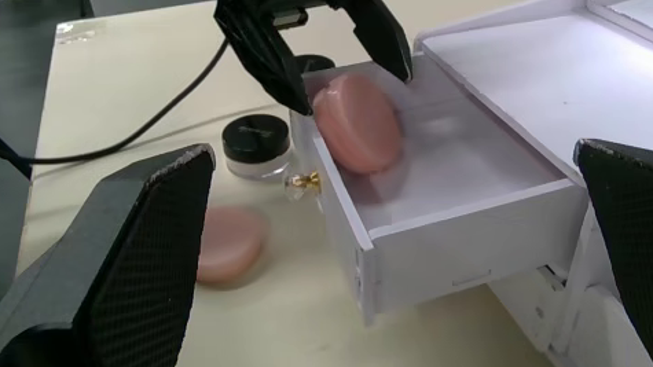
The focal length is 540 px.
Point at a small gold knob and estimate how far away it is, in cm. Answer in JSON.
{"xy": [297, 184], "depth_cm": 26.3}
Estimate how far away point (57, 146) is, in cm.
45.4
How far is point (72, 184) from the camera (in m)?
0.413
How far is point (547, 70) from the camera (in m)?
0.302
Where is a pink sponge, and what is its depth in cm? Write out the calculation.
Location: (355, 118)
Endpoints: (335, 78), (381, 169)
Size in pixels = √((381 − 335)² + (169 − 78)²) = 102 px
True size ≈ 5.4 cm
Depth = focal length × true size / size in pixels = 540 × 5.4 / 102 = 28.6 cm
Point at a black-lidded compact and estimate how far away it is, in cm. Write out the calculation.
Location: (257, 150)
Endpoints: (257, 114), (257, 179)
Size in pixels = 179 − 114 = 65 px
True size ≈ 5.4 cm
Depth = focal length × true size / size in pixels = 540 × 5.4 / 65 = 44.9 cm
